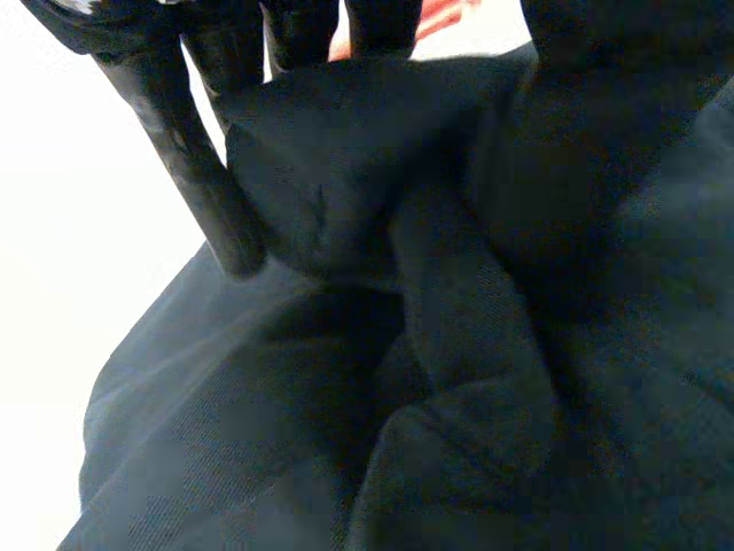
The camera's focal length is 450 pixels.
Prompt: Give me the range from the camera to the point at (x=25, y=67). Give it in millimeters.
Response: Roughly 554 millimeters.

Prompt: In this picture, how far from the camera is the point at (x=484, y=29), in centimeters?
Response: Roughly 45.3 centimeters.

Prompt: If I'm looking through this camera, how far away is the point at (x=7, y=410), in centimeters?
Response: Roughly 42.8 centimeters.

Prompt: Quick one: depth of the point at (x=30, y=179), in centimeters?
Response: Roughly 55.3 centimeters.

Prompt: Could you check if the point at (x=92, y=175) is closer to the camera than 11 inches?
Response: Nope.

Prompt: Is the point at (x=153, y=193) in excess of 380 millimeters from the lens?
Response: Yep.

